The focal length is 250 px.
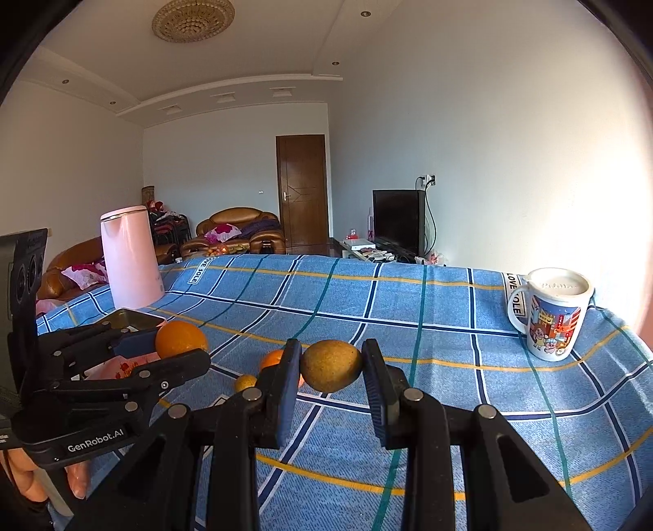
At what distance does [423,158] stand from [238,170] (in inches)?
132.11

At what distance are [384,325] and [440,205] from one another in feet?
4.727

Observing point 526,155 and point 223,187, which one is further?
point 223,187

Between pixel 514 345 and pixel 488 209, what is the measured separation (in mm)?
1104

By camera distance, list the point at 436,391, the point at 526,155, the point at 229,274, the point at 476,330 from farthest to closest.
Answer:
the point at 526,155, the point at 229,274, the point at 476,330, the point at 436,391

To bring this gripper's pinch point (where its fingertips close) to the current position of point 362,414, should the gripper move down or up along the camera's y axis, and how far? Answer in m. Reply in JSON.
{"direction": "down", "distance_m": 0.080}

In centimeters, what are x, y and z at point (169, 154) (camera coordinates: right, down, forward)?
(-286.9, -226.9, 337.9)

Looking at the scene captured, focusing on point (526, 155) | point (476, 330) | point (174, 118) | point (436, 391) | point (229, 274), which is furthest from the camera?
point (174, 118)

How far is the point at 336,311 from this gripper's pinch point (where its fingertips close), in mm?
243

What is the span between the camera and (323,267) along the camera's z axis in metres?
0.439

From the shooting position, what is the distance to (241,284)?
45.7cm

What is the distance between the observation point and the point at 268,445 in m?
0.064

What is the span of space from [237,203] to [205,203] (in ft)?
1.920

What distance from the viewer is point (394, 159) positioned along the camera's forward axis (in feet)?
6.461

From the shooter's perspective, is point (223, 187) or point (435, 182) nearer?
point (435, 182)

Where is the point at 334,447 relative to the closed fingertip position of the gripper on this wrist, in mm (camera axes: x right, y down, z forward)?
(2, 93, 36)

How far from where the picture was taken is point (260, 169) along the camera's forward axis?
155.21 inches

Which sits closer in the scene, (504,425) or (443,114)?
(504,425)

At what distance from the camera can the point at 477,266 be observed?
1.236 meters

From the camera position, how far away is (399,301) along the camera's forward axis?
362 millimetres

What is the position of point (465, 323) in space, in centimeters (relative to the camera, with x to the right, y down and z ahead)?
(18.9, 5.9, 31.2)

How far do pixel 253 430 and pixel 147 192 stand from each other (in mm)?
4973

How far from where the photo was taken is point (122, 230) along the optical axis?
1.213 feet

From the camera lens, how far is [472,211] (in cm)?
120.3

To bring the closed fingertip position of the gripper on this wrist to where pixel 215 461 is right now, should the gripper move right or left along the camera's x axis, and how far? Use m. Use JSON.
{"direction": "left", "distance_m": 0.030}

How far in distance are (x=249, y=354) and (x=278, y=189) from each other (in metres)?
4.340

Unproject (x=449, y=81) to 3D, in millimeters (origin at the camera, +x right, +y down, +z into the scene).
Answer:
(735, -1218, 1034)
